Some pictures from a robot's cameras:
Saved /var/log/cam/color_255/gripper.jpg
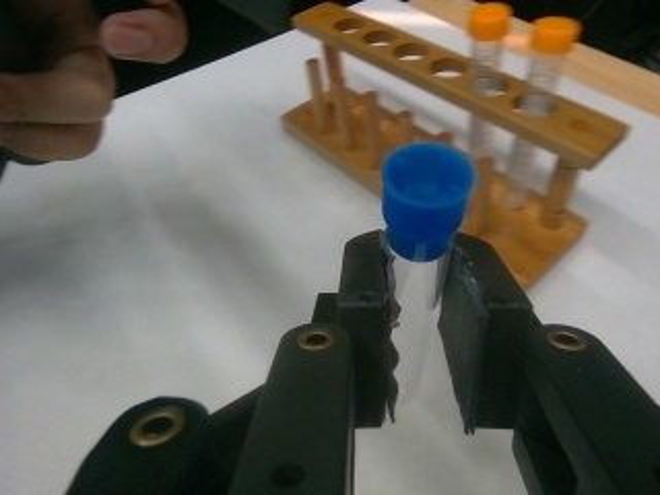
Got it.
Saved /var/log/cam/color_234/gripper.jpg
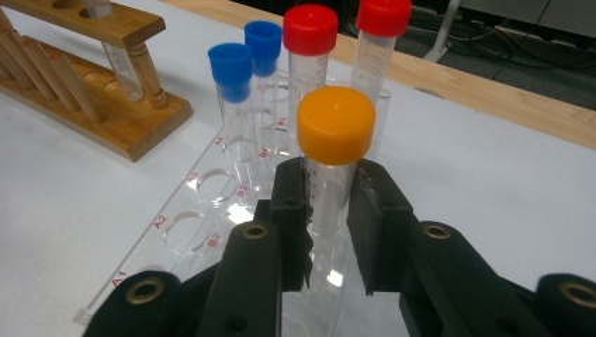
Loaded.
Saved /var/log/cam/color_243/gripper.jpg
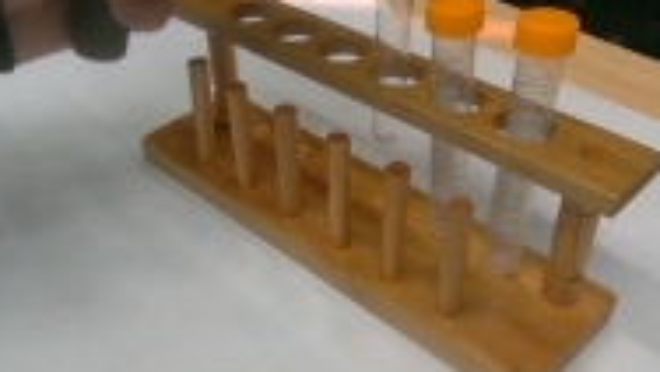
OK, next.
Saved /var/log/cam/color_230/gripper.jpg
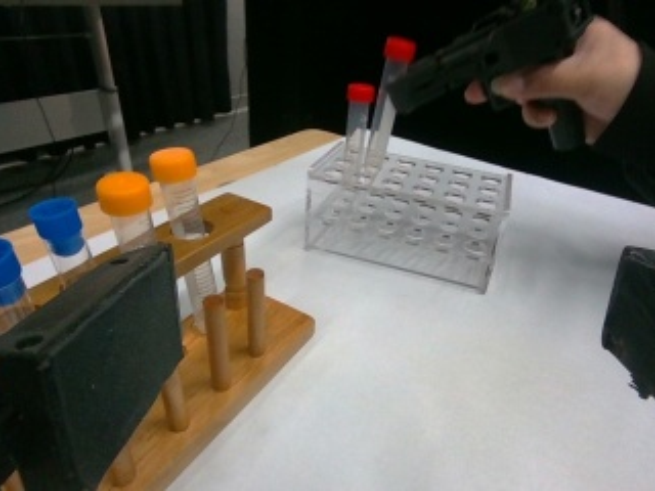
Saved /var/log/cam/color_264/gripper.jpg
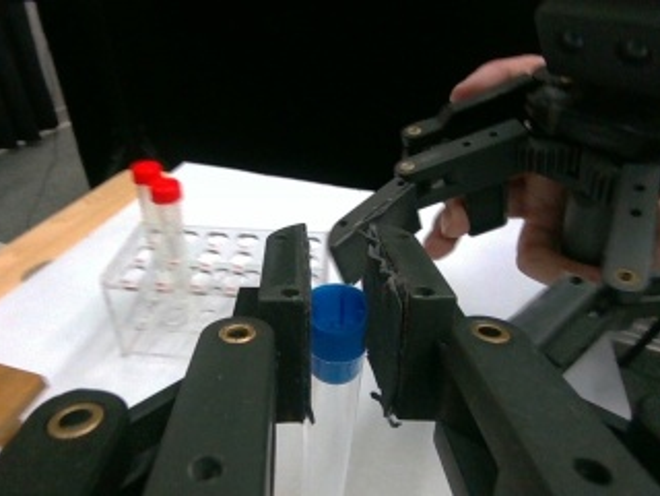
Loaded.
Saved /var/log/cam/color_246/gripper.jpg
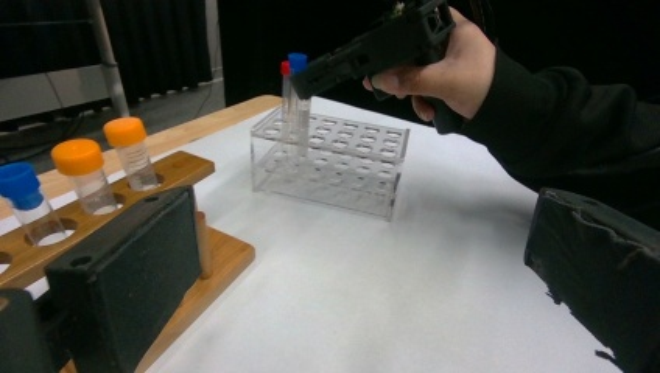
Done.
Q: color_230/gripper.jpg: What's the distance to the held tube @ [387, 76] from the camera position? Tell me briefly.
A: From the lens, the held tube @ [387, 76] is about 32.2 centimeters away.
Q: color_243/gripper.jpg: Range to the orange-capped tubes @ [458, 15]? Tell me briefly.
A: The distance from the camera to the orange-capped tubes @ [458, 15] is 28.4 centimeters.
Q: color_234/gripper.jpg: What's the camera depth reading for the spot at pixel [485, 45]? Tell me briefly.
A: From the lens, the spot at pixel [485, 45] is about 159.8 centimeters away.
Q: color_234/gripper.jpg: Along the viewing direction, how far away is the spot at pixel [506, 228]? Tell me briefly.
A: The spot at pixel [506, 228] sits 19.9 centimeters from the camera.
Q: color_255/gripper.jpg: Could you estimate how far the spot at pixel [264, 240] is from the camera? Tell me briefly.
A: The camera sees the spot at pixel [264, 240] at a depth of 31.0 centimeters.
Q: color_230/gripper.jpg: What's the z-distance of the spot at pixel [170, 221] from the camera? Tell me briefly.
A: In camera coordinates, the spot at pixel [170, 221] has a depth of 23.1 centimeters.
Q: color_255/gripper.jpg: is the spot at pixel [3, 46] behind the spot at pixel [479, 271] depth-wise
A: Yes.
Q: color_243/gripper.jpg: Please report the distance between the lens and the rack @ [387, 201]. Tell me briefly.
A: Looking through the camera, the rack @ [387, 201] is about 30.3 centimeters away.
